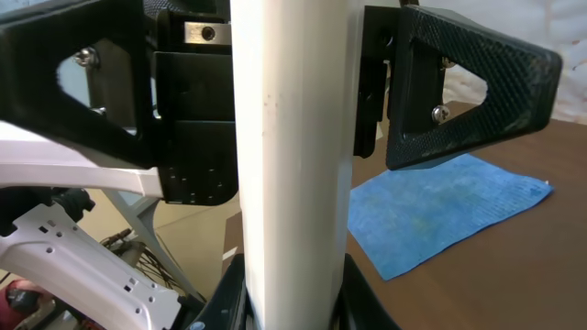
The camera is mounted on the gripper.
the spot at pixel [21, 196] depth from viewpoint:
29.5 cm.
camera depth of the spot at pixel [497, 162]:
58.5 cm.
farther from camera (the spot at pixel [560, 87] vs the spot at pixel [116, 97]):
The spot at pixel [560, 87].
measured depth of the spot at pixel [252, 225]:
6.4 cm.
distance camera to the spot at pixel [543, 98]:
6.4 cm.
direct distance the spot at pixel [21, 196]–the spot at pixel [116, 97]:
27.8 cm.
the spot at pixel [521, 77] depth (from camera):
6.7 cm.
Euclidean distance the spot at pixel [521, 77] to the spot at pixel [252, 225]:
6.9 cm.
